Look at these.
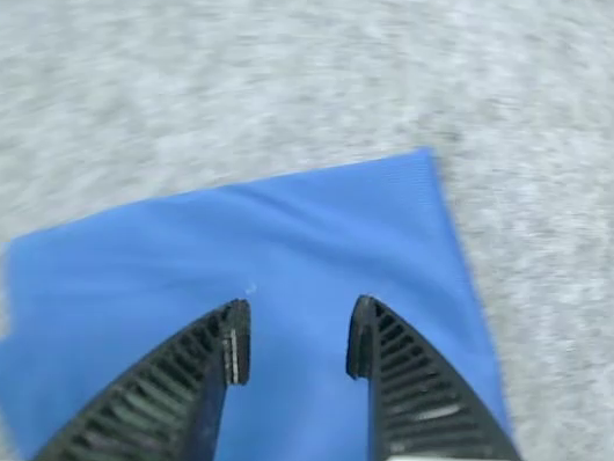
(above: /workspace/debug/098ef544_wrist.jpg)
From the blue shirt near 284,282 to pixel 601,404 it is 13 cm.
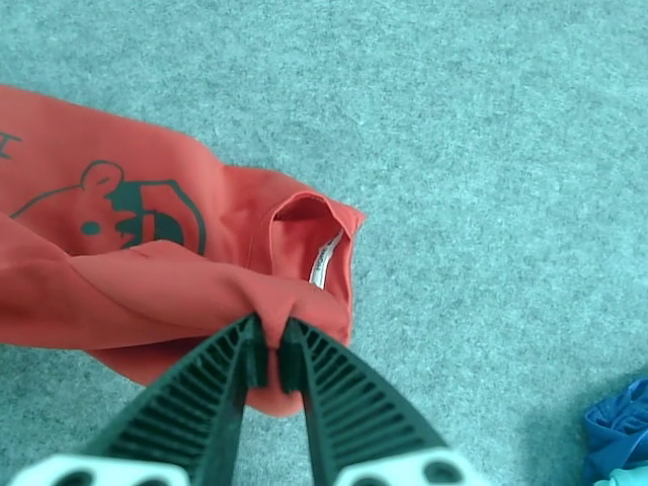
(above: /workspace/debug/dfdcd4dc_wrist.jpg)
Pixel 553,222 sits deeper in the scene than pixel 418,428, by 23 cm.
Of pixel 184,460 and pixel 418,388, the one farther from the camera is pixel 418,388.
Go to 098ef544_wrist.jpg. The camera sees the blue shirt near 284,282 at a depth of 22 cm.
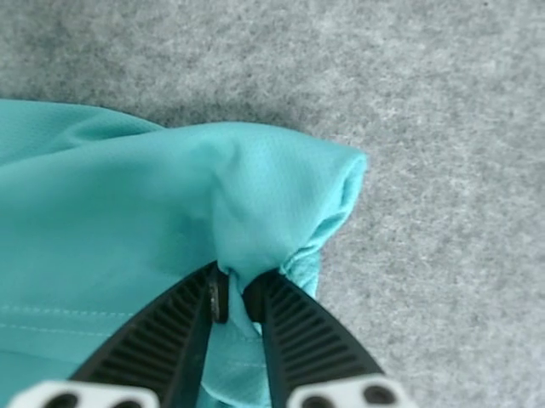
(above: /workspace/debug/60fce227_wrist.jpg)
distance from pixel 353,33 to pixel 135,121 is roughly 8 cm
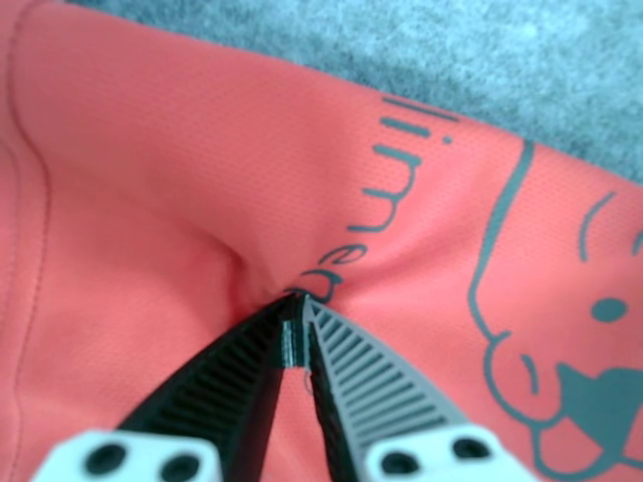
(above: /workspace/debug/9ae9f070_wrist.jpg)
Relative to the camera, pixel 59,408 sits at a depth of 14 cm.
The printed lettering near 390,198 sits 12 cm from the camera.
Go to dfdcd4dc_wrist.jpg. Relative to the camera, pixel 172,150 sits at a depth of 25 cm.
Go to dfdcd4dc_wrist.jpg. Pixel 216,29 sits 34 cm from the camera.
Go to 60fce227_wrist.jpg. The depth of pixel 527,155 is 13 cm.
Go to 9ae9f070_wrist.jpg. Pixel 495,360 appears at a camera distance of 13 cm.
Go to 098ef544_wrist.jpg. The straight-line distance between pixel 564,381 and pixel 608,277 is 5 cm.
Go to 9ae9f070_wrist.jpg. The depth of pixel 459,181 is 12 cm.
